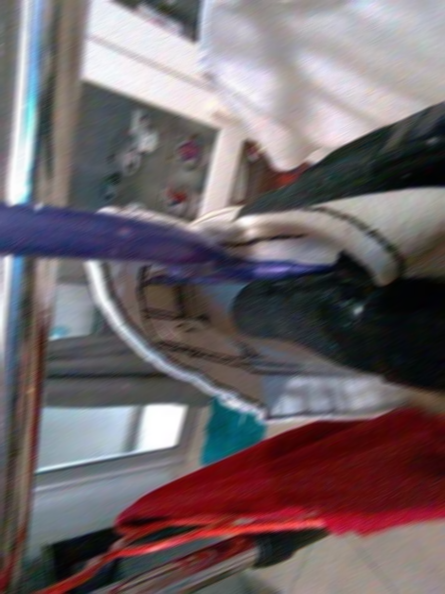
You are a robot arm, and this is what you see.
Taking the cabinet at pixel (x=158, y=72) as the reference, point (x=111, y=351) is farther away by 432 millimetres.
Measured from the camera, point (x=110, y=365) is 1104 millimetres away.
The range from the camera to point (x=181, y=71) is 691 millimetres.
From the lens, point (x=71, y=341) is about 1057 millimetres away.
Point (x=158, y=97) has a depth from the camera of 689 millimetres.
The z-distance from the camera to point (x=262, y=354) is 125 millimetres.
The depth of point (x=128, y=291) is 93 millimetres.
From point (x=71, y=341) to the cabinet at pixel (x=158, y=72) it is 722 millimetres.
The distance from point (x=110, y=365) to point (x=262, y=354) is 1048 millimetres.
